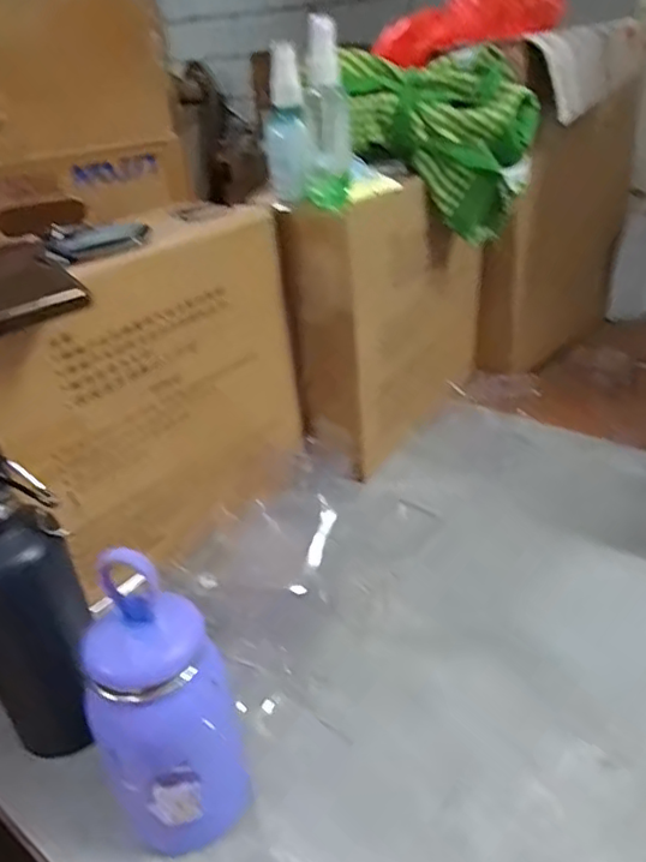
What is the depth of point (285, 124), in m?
0.559
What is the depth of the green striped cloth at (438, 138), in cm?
65.7
